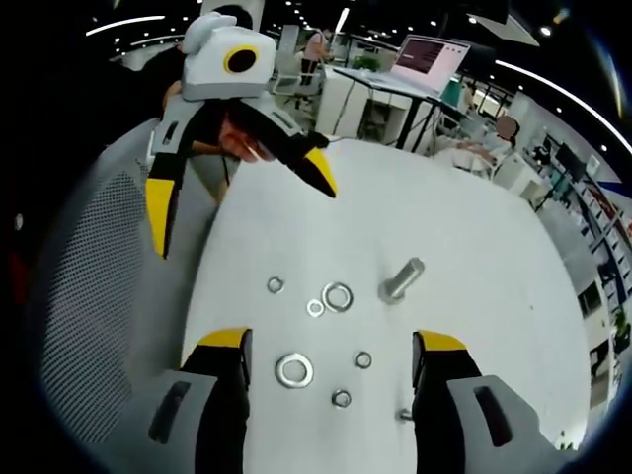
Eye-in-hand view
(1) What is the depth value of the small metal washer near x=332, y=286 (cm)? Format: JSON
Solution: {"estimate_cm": 23.3}
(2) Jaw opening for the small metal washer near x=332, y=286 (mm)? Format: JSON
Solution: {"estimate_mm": 36}
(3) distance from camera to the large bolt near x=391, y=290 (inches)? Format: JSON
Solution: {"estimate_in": 8.6}
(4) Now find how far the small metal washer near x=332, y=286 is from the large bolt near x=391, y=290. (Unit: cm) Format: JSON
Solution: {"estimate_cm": 6.7}
